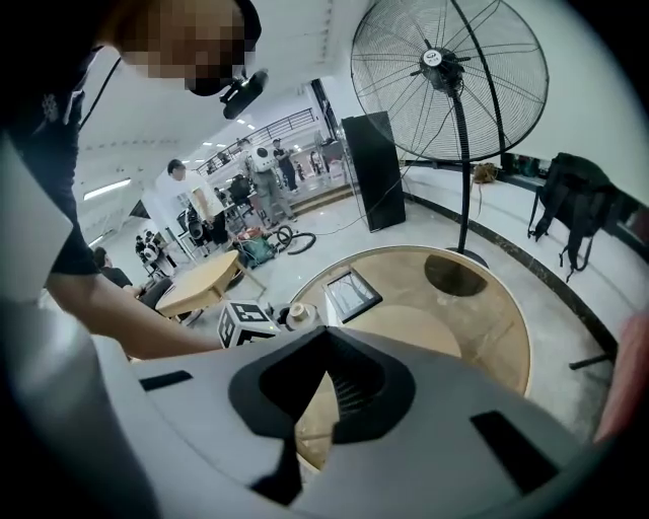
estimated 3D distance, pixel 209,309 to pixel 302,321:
1.83 m
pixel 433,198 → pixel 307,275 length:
1.57 m
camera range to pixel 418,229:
1.34 m
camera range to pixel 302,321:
0.28 m
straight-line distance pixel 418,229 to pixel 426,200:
0.56 m
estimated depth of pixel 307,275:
1.37 m
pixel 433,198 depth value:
1.44 m
